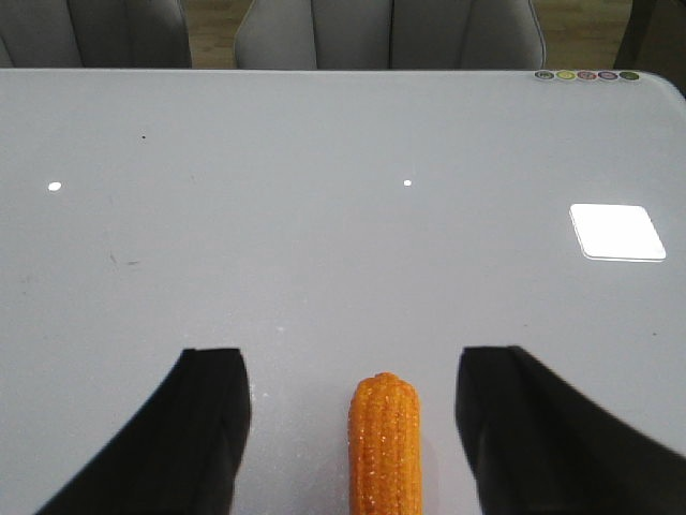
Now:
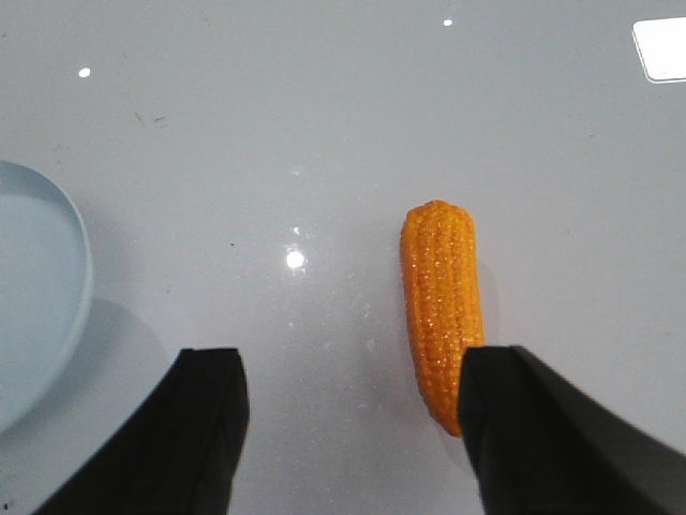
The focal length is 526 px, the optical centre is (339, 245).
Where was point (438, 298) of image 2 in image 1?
[382, 475]
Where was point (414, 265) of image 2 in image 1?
[361, 437]
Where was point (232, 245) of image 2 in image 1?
hidden
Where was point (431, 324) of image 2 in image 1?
[373, 502]
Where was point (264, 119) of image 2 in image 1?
[233, 275]
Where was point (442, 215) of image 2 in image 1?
[390, 389]
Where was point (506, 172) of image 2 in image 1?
[450, 352]
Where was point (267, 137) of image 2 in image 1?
[234, 293]
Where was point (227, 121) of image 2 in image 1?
[198, 273]
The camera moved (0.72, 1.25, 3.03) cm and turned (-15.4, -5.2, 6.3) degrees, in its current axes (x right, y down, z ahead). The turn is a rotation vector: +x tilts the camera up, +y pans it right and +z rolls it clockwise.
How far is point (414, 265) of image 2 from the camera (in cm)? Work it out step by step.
Same point in image 1: (361, 437)
Lens distortion: small
With the camera's turn undone = (361, 437) rotated by (15.4, 5.2, -6.3) degrees = (419, 283)
Parallax in y = 283 - 265 = 18 px
Pixels from centre = 283 - 245 = 38 px
Depth = (focal length · move down - pixels from centre · move ahead) / parallax = (526 · 1.25 - 38 · 3.03) / 18 = (657.5 - 115.14) / 18 = 542.36 / 18 = 30.1 cm
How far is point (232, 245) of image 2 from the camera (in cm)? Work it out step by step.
Same point in image 1: hidden, so can't triangulate
Depth ≈ 38.2 cm
